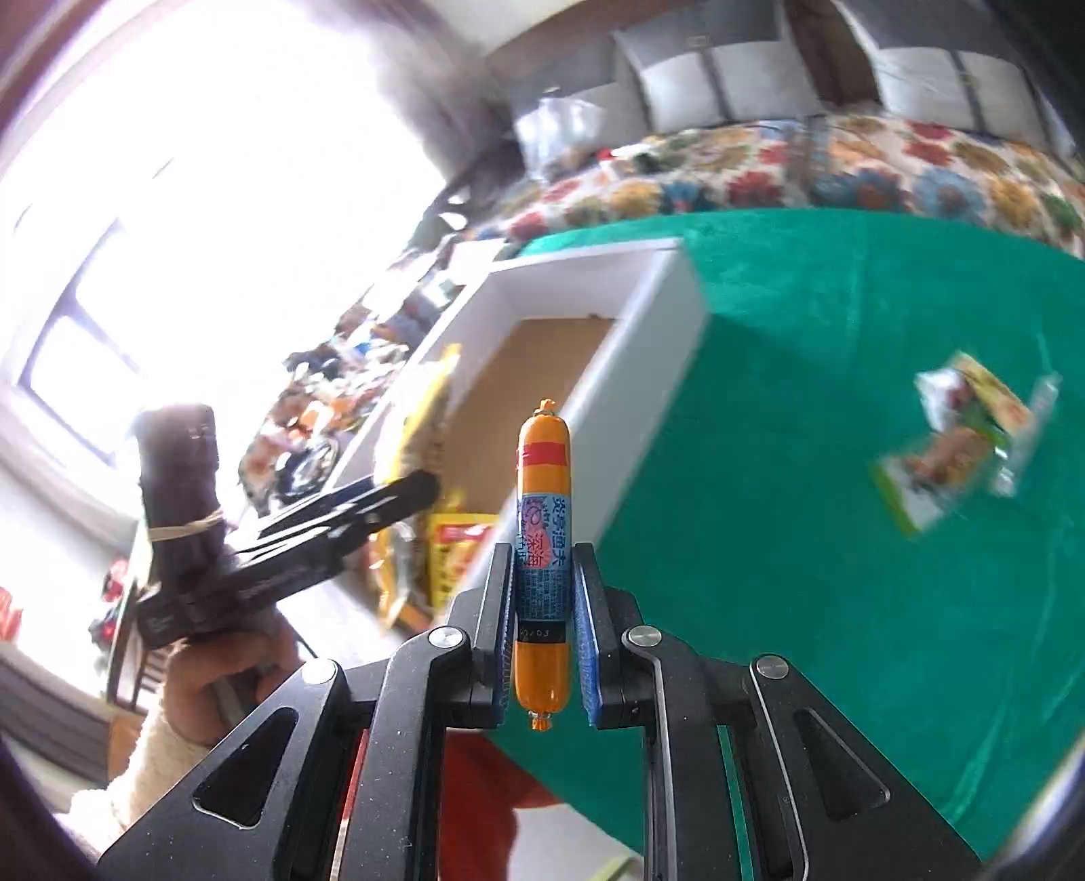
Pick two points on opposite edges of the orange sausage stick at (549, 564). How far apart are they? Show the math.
Physical size ≈ 1.5 cm
Edge pixels: (515, 564), (570, 565)
Size in pixels = √((570 − 515)² + (565 − 564)²) = 55 px
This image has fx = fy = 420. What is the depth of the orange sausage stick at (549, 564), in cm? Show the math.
Depth = focal length × physical size ÷ size in pixels = 420 × 1.5 ÷ 55 = 11.5 cm
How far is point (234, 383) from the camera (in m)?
1.65
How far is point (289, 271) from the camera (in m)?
1.63
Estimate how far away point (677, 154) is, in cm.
88.0
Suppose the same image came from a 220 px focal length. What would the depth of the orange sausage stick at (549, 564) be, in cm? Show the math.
Depth = focal length × physical size ÷ size in pixels = 220 × 1.5 ÷ 55 = 6.0 cm
